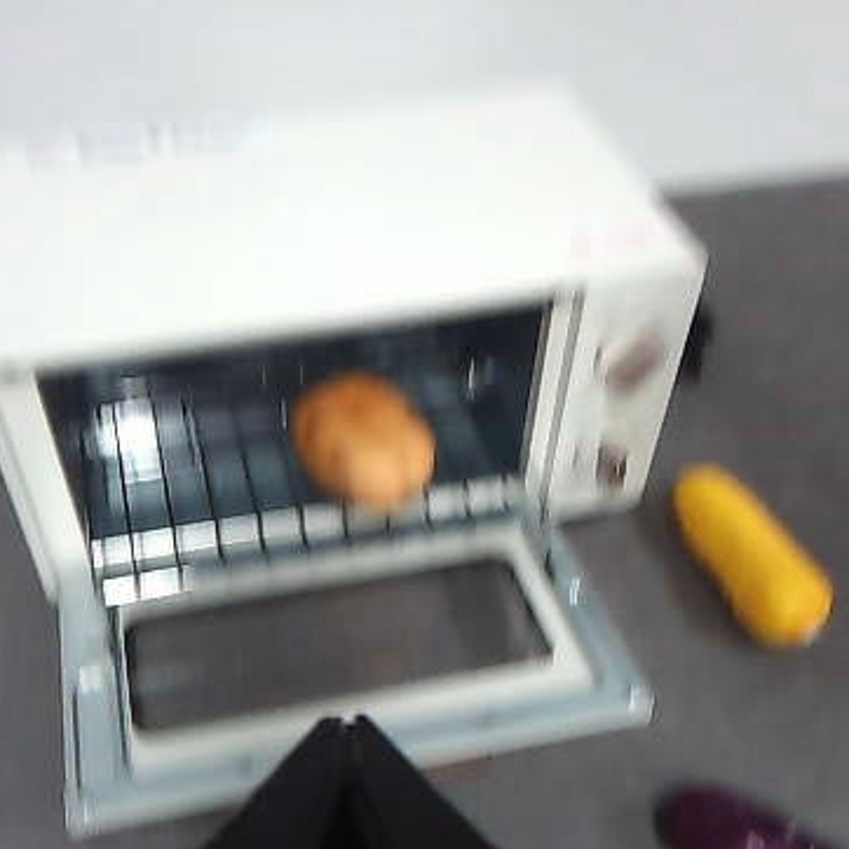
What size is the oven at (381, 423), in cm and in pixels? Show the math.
True size ~ 35.7 cm
Opposite edges: (10, 498), (679, 364)
Size in pixels = sqrt((679 - 10)**2 + (498 - 364)**2) = 682 px
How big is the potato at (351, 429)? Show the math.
True size ~ 8.5 cm
Opposite edges: (312, 385), (414, 501)
Size in pixels = sqrt((414 - 312)**2 + (501 - 385)**2) = 154 px
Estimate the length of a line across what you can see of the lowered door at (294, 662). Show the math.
True size ~ 29.1 cm
Opposite edges: (65, 707), (599, 604)
Size in pixels = sqrt((599 - 65)**2 + (707 - 604)**2) = 544 px
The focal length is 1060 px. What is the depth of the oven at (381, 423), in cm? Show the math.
Distance = focal length * true size / size in pixels = 1060 * 35.7 / 682 = 55.5 cm
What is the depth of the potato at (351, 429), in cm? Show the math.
Distance = focal length * true size / size in pixels = 1060 * 8.5 / 154 = 58.5 cm
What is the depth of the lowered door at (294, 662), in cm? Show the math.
Distance = focal length * true size / size in pixels = 1060 * 29.1 / 544 = 56.7 cm
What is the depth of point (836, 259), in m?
0.872
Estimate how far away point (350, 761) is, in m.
0.115
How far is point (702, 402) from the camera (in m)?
0.754
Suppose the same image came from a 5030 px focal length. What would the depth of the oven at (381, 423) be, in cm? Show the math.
Distance = focal length * true size / size in pixels = 5030 * 35.7 / 682 = 263.3 cm
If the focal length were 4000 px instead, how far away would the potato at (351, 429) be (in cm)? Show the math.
Distance = focal length * true size / size in pixels = 4000 * 8.5 / 154 = 220.8 cm
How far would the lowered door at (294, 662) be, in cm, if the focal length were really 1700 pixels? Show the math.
Distance = focal length * true size / size in pixels = 1700 * 29.1 / 544 = 90.9 cm
